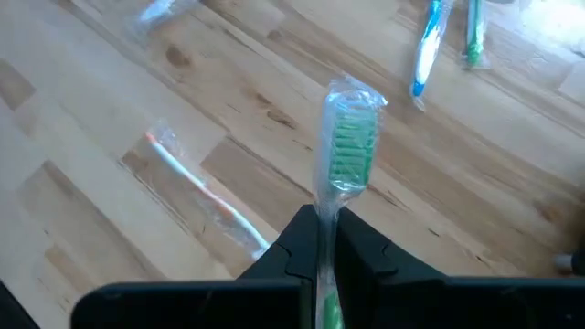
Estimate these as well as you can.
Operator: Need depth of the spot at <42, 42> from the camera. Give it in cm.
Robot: 32
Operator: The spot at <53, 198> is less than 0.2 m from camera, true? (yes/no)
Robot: no
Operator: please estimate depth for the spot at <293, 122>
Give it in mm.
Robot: 278
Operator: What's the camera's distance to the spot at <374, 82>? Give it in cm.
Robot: 29
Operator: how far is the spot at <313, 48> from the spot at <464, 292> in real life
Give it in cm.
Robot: 30
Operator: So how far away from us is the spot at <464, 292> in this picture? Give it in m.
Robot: 0.03
